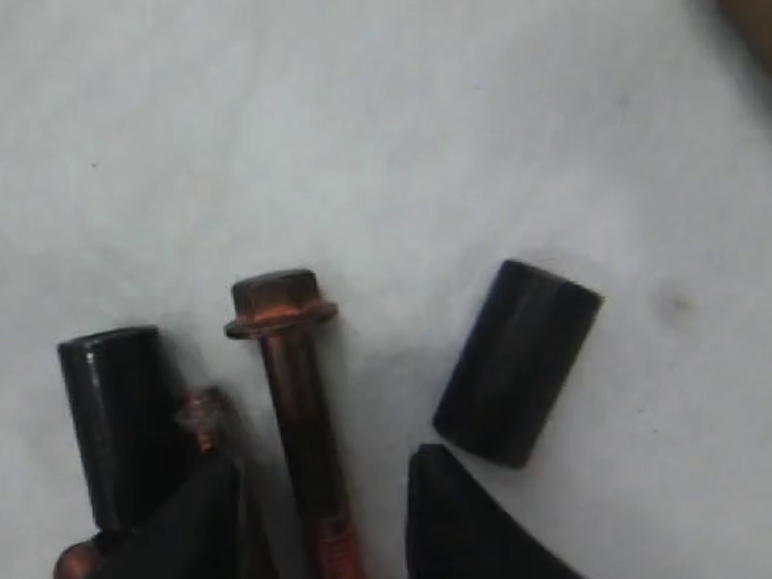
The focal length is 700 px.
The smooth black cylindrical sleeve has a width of 0.02 m.
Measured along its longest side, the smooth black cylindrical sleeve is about 0.03 m.
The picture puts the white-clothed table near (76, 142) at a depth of 0.13 m.
